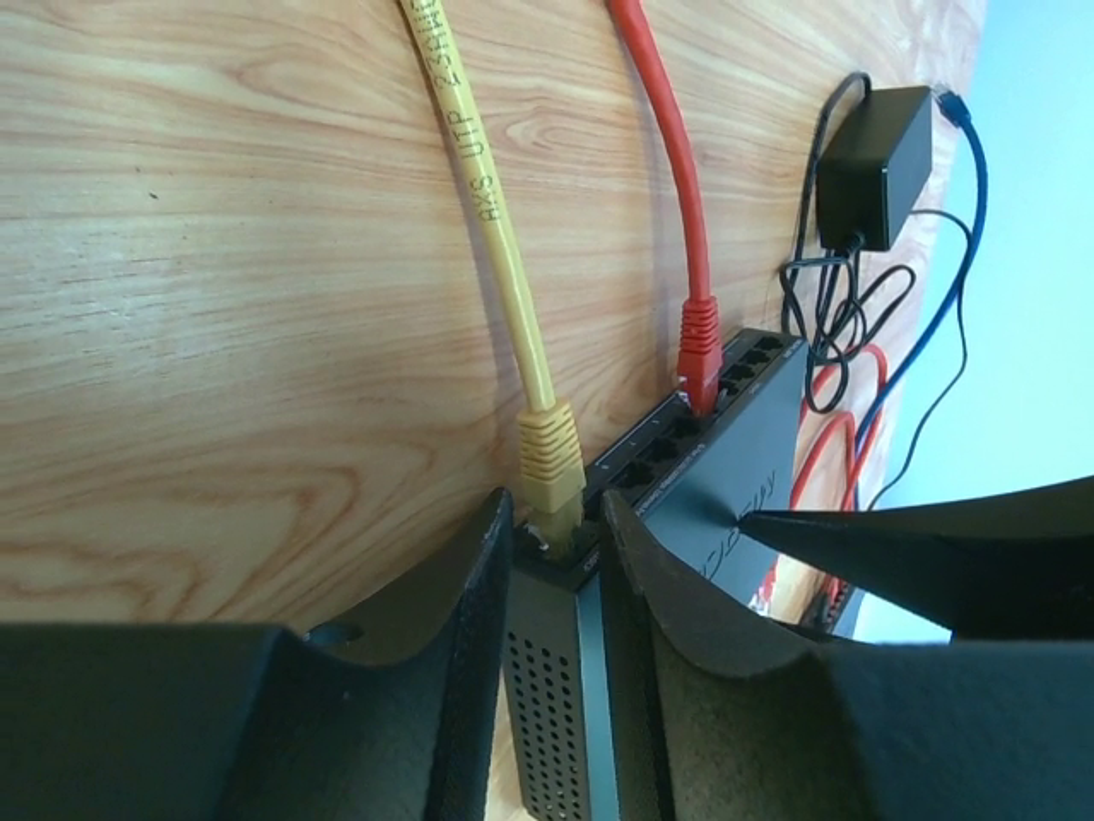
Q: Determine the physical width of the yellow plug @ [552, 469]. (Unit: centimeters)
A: ~1.4 centimeters.
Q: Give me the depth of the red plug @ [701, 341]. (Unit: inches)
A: ~7.5 inches.
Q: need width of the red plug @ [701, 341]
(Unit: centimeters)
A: ~1.3 centimeters.
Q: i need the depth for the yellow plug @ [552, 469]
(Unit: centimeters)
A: ~14.0 centimeters.
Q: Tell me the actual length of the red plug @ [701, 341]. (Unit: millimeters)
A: ~34 millimeters.
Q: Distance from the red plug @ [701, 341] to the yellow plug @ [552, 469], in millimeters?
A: ~73 millimeters.
